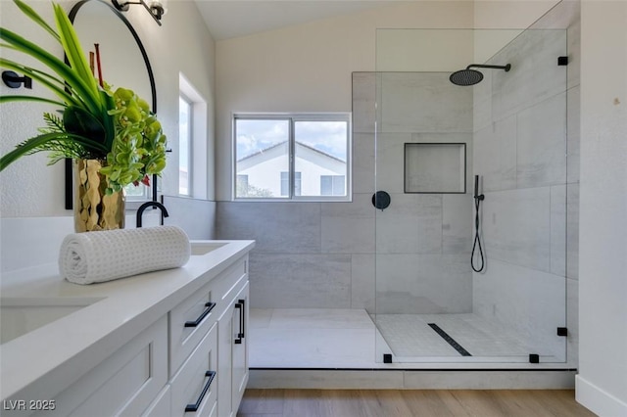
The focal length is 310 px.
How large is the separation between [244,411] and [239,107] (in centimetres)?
240

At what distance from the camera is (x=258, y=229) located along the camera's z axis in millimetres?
2906

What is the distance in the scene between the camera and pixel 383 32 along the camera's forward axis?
97.3 inches

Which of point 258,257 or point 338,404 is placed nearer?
point 338,404

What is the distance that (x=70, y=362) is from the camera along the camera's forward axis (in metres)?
0.36

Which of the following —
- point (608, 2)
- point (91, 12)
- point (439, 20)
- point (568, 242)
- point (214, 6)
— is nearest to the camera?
point (91, 12)

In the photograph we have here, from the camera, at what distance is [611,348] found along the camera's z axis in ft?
4.95

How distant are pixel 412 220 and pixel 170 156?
1.95 m

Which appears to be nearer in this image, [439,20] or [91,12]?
[91,12]

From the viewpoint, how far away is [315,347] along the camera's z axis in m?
2.09

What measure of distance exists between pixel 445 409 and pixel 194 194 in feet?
7.37

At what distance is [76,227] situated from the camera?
2.78ft

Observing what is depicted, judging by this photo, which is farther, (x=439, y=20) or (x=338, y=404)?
(x=439, y=20)

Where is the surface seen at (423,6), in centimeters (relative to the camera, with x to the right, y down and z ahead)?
(102, -186, 287)

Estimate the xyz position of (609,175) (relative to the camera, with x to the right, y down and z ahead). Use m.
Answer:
(1.44, -0.16, 1.51)

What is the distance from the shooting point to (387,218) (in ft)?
8.91

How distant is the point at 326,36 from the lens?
2863 mm

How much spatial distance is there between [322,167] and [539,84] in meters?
1.76

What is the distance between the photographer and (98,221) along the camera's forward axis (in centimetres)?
86

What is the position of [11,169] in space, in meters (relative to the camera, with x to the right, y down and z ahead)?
(-0.83, -0.11, 0.85)

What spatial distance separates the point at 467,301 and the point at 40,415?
286 cm

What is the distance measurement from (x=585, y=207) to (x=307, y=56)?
2386 millimetres

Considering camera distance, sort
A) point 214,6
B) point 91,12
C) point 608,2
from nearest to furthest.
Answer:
point 91,12, point 608,2, point 214,6
